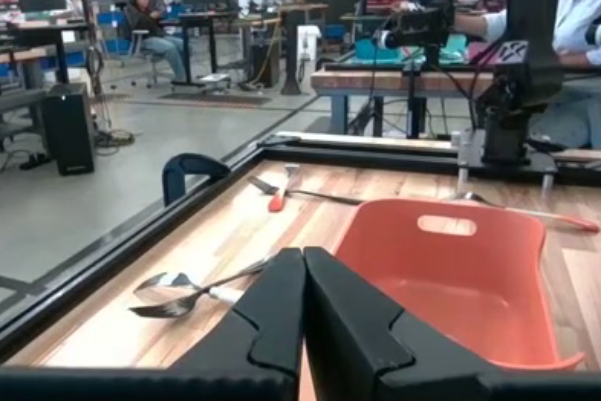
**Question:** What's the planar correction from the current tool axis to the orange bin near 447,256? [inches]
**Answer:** Right 5.9 in, then down 5.9 in.

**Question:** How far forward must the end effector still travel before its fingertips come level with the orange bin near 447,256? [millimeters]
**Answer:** 286 mm.

